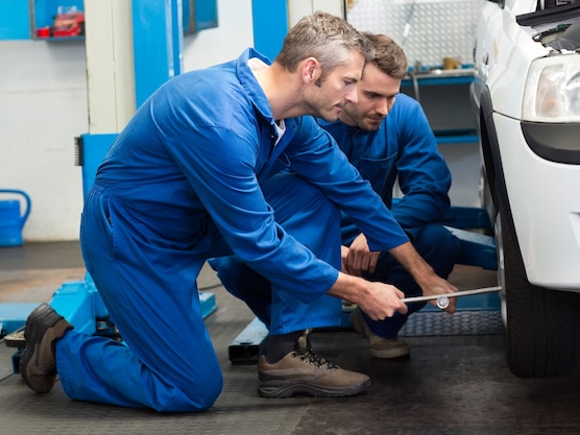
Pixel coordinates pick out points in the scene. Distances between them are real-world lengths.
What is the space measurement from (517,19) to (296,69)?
0.65 metres

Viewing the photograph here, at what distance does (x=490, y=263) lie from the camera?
3.43 meters

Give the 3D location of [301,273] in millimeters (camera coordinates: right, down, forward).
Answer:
(31, 147, 2597)

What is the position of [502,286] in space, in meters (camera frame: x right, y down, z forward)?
(0.53, 0.17, 2.49)

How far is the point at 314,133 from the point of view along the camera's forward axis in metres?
2.97

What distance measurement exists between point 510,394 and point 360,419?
18.7 inches

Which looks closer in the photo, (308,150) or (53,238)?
(308,150)

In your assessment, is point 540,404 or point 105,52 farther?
point 105,52

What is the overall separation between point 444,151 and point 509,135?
4.51 metres

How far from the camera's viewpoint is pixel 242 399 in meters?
2.97

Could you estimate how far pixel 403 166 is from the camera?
3.44 meters

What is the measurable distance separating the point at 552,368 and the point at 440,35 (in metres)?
3.82

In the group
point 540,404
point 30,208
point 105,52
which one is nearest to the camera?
point 540,404

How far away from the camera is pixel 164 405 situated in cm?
282

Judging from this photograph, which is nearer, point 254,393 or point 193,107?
point 193,107

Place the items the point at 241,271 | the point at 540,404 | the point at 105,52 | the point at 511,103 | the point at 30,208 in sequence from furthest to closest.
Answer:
the point at 30,208 > the point at 105,52 > the point at 241,271 > the point at 540,404 > the point at 511,103

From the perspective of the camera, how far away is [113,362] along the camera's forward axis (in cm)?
288

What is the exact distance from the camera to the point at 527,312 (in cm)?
233

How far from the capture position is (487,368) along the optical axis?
3.13m

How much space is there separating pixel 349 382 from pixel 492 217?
0.71 meters

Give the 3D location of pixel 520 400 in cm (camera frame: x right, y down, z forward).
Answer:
(64, 51, 276)

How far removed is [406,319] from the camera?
335 centimetres

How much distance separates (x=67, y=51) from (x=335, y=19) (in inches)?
193
